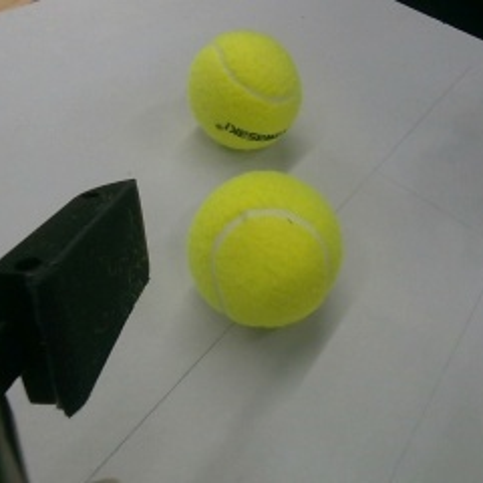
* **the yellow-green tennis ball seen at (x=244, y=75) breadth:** 6 cm
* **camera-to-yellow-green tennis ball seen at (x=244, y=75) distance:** 23 cm
